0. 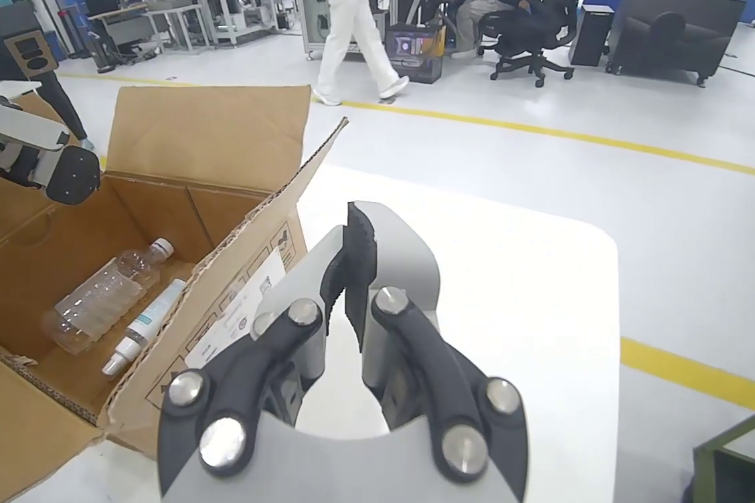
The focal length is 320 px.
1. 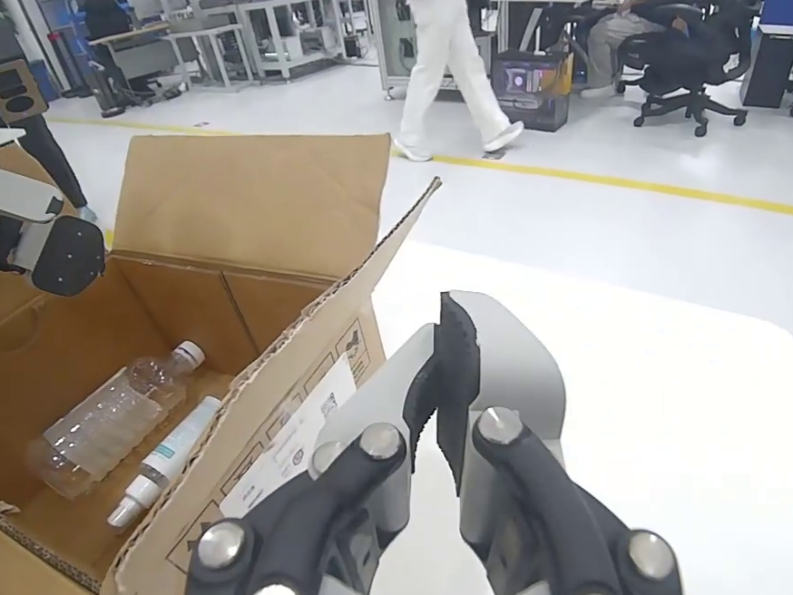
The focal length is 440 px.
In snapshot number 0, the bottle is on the left.
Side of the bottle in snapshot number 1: left.
